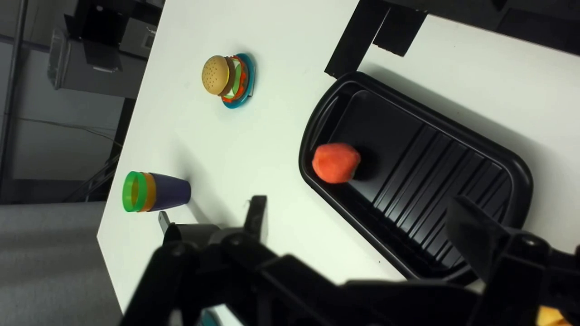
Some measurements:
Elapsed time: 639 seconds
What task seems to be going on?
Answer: Moving toy items on a table
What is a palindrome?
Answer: A palindrome is a word or phrase that reads the same forwards and backwards.
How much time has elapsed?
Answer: 639 seconds
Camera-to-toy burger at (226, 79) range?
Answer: 1.8 ft
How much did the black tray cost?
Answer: The photo can't show what the tray cost.
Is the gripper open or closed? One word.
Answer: Open
